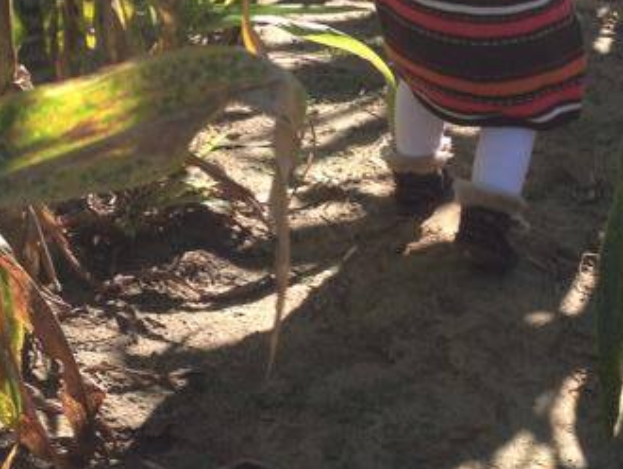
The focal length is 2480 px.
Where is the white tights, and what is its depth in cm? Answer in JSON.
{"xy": [489, 146], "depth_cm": 292.0}
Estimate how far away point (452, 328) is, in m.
2.797
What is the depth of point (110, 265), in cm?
284.8
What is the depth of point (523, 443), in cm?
258.5
